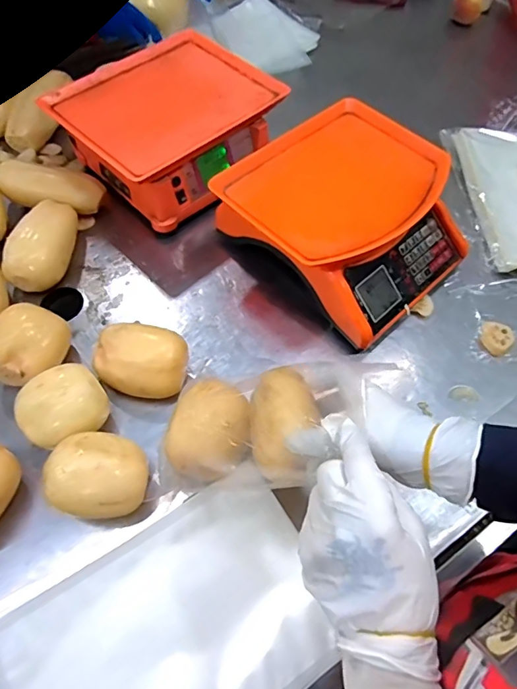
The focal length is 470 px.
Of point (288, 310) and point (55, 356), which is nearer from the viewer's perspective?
point (55, 356)

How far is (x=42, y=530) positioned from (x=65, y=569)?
0.051m

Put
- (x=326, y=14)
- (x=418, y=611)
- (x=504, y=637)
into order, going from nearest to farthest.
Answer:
1. (x=504, y=637)
2. (x=418, y=611)
3. (x=326, y=14)

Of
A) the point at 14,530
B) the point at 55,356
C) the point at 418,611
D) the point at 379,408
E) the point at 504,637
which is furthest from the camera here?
the point at 55,356

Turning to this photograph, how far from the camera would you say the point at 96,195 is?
2.277ft

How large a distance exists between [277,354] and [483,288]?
31.6cm

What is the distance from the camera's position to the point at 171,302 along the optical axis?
2.167ft

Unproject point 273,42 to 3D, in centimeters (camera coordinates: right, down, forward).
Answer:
(3.0, -61.6, 95.0)

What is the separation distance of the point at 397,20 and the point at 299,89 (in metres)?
0.292

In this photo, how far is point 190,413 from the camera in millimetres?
487

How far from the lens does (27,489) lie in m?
0.529

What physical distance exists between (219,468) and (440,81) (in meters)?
0.910

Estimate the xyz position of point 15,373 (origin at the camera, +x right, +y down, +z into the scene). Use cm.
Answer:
(-28.3, 3.3, 54.4)

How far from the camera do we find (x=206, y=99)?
0.704 meters

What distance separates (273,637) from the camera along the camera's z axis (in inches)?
17.36

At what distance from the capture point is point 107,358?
55.7cm

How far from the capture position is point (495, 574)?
0.408m

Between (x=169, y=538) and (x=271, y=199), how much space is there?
41.4 centimetres

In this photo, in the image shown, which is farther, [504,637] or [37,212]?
[37,212]

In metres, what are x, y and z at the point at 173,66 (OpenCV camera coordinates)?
(-0.133, -0.437, 0.733)

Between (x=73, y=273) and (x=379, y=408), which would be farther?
(x=73, y=273)

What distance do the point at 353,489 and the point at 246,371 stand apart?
0.314 metres

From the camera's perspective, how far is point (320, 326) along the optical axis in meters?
0.643
